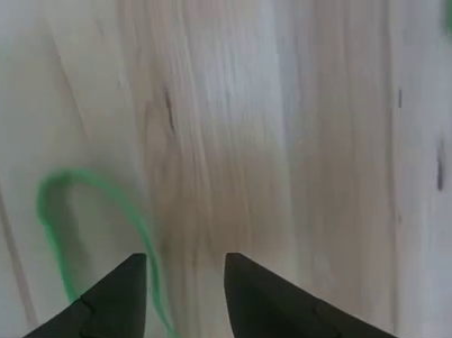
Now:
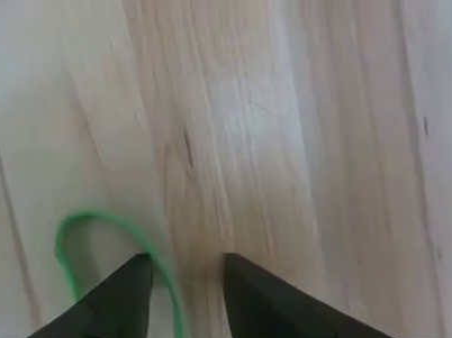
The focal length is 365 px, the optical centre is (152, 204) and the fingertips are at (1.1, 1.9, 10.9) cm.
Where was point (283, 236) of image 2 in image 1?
[256, 197]
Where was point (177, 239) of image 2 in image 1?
[157, 199]
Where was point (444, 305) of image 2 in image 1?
[398, 266]
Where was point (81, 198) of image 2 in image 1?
[62, 155]
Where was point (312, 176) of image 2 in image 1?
[285, 145]
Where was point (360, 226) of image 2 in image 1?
[327, 191]
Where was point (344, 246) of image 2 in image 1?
[311, 209]
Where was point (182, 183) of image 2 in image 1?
[162, 145]
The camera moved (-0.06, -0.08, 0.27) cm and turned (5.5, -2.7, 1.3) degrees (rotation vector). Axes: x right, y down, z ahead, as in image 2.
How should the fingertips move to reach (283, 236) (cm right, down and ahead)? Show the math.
In image 1: (256, 197)
Lens distortion: small
Corrected for the turn = (256, 197) rotated by (-5.5, 2.7, -1.3) degrees = (275, 230)
Shift in x = 275 − 283 = -8 px, too small to triangulate
Estimated depth ≈ 9.2 cm
Right of the camera = (x − centre x) × depth ÷ focal length = (283 − 152) × 9.2 ÷ 365 = 3.3 cm
Down from the camera = (y − centre y) × depth ÷ focal length = (236 − 204) × 9.2 ÷ 365 = 0.8 cm
Offset = (right, down, depth) − fingertips = (3.3, 0.8, 9.2) − (1.1, 1.9, 10.9) = (2.2, -1.1, -1.7) cm
Between the fingers? maybe
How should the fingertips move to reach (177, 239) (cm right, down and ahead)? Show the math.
In image 1: (157, 199)
Lens distortion: small
Corrected for the turn = (157, 199) rotated by (-5.5, 2.7, -1.3) degrees = (175, 234)
Shift in y = 234 − 239 = -5 px, too small to triangulate
Estimated depth ≈ 9.2 cm
Right of the camera = (x − centre x) × depth ÷ focal length = (177 − 152) × 9.2 ÷ 365 = 0.6 cm
Down from the camera = (y − centre y) × depth ÷ focal length = (239 − 204) × 9.2 ÷ 365 = 0.9 cm
Offset = (right, down, depth) − fingertips = (0.6, 0.9, 9.2) − (1.1, 1.9, 10.9) = (-0.5, -1.0, -1.7) cm
Between the fingers? maybe
